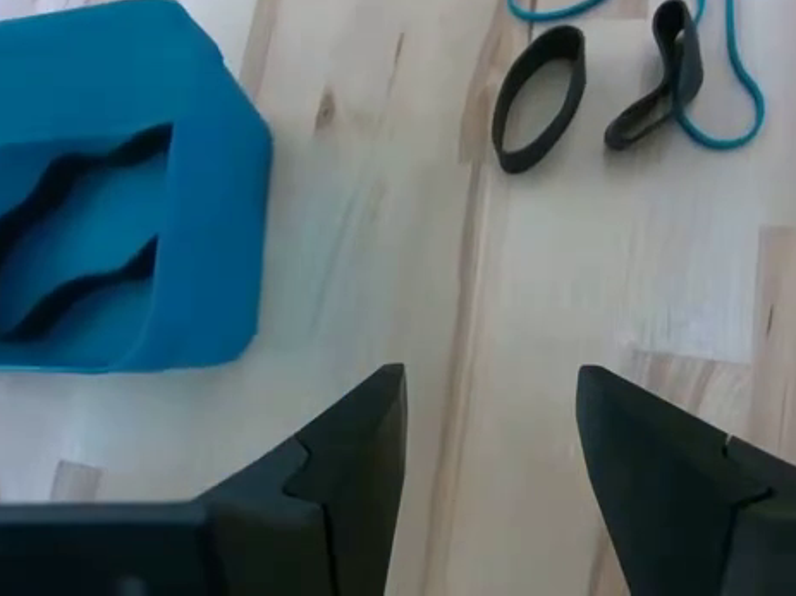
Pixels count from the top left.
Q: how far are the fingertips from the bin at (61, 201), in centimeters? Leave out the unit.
24.6

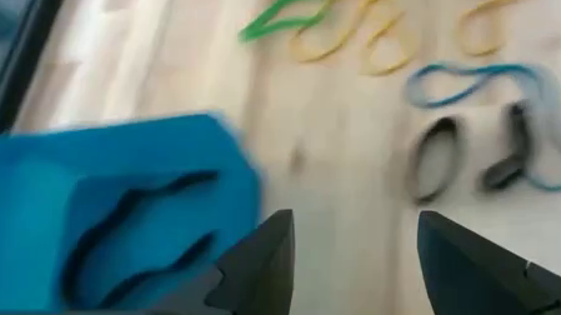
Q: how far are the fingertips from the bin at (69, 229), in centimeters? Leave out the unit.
28.5

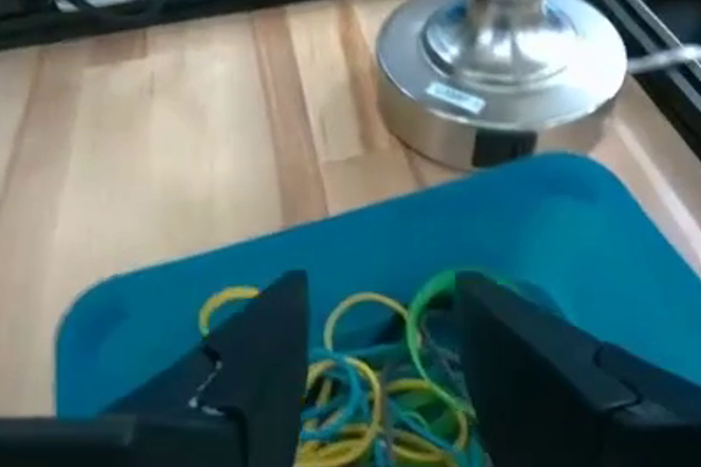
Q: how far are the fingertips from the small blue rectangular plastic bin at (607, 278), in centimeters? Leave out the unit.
12.5

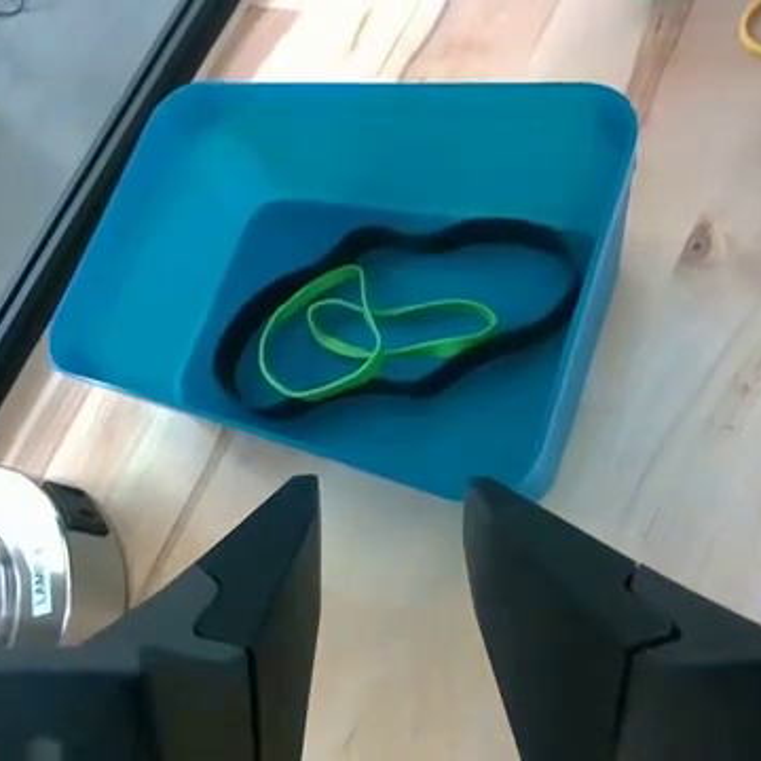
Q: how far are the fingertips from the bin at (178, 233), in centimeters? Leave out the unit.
21.5

